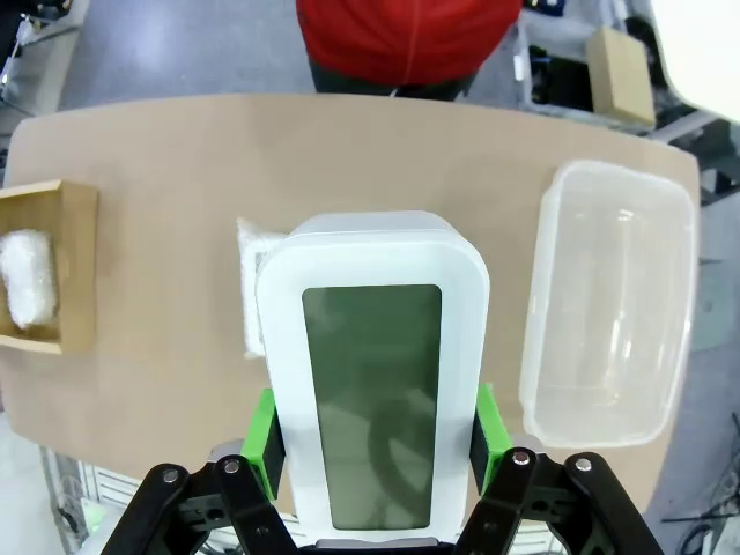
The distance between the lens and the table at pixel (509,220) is 20.6in.
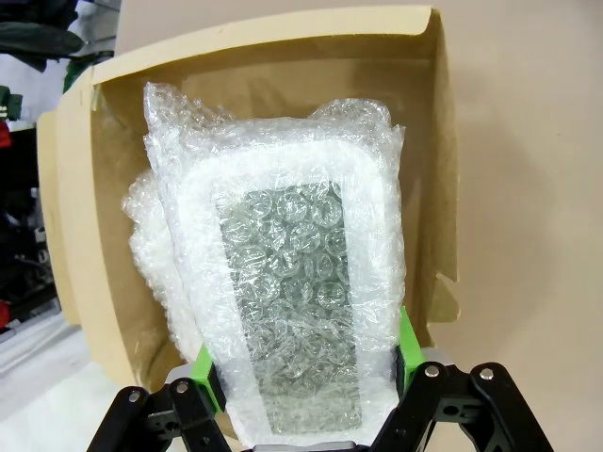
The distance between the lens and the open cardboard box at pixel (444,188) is 5.0in.
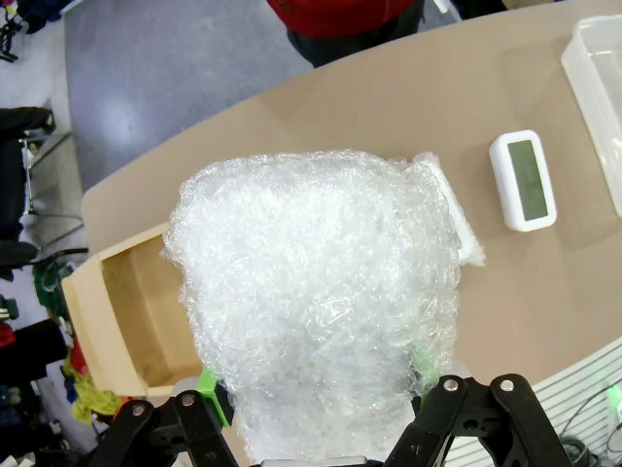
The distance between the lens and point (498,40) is 17.7in.
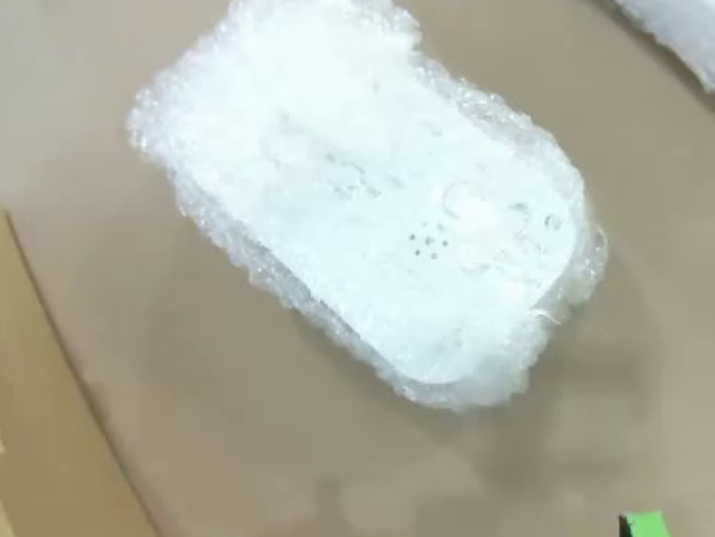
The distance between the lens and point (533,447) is 9.2in.
